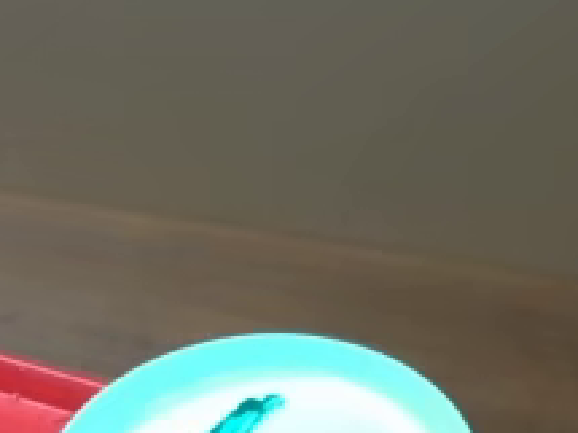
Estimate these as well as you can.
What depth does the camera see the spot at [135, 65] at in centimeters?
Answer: 67.4
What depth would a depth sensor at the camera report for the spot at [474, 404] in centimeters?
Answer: 45.7
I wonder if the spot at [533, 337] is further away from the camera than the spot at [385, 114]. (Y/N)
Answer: N.
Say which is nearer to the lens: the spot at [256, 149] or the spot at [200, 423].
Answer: spot at [200, 423]
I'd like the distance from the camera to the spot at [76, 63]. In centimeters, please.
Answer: 69.2
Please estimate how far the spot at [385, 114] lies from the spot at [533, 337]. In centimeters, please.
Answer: 18.8
